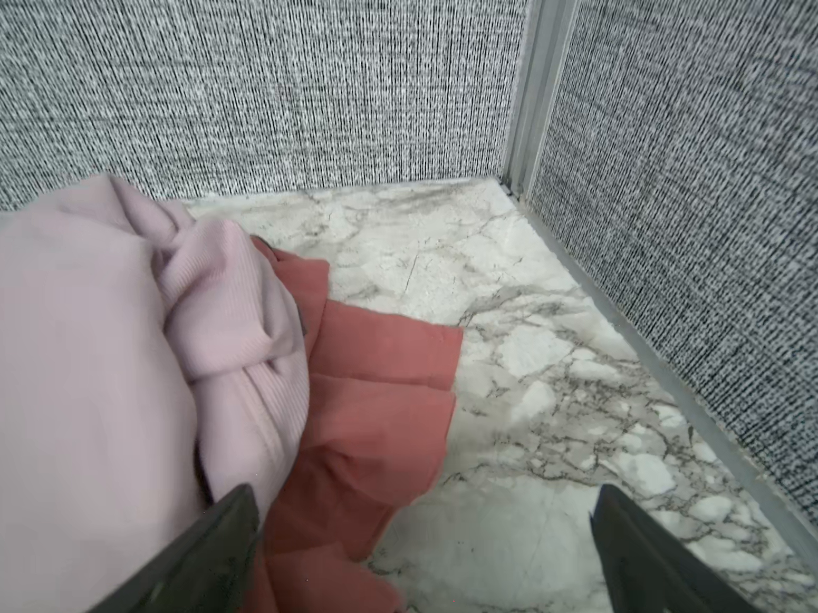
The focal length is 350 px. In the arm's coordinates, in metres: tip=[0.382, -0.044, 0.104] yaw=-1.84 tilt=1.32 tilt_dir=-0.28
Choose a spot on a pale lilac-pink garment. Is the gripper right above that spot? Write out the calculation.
Pale lilac-pink garment: pixel (122, 334)
Where the gripper would land: (418, 599)
Offset right in the picture ≈ -0.113 m
Offset up in the picture ≈ 0.056 m
Picture right, in the arm's axes = (cos(yaw), sin(yaw)) = (cos(-1.84), sin(-1.84)) = (-0.266, -0.964)
Picture up, in the arm's axes = (-sin(yaw), cos(yaw)) = (0.964, -0.266)
Move = offset right * picture right + offset up * picture up = -0.113 * (-0.266, -0.964) + 0.056 * (0.964, -0.266) = (0.084, 0.094) m
Goal = tip + move = (0.382, -0.044) + (0.084, 0.094) = (0.466, 0.050) m
Distance to move = sqrt(0.084^2 + 0.094^2) = 0.126 m
Lined up (within 0.02 m)? 0.126 >= 0.02, so no
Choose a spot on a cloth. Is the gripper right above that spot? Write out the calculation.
Cloth: pixel (382, 359)
Where the gripper would land: (418, 599)
Offset right in the picture ≈ -0.026 m
Offset up in the picture ≈ 0.119 m
Picture right, in the arm's axes = (cos(yaw), sin(yaw)) = (cos(-1.84), sin(-1.84)) = (-0.266, -0.964)
Picture up, in the arm's axes = (-sin(yaw), cos(yaw)) = (0.964, -0.266)
Move = offset right * picture right + offset up * picture up = -0.026 * (-0.266, -0.964) + 0.119 * (0.964, -0.266) = (0.122, -0.007) m
Goal = tip + move = (0.382, -0.044) + (0.122, -0.007) = (0.504, -0.051) m
Distance to move = sqrt(0.122^2 + (-0.007)^2) = 0.122 m
Lined up (within 0.02 m)? 0.122 >= 0.02, so no
